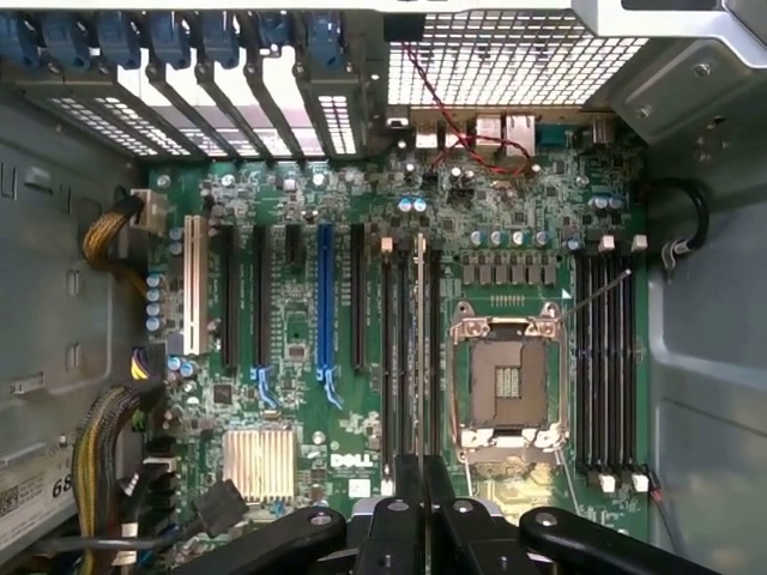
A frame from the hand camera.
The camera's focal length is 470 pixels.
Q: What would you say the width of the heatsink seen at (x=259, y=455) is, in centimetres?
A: about 4.4 centimetres
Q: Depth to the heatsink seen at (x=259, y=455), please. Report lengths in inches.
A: about 11.6 inches
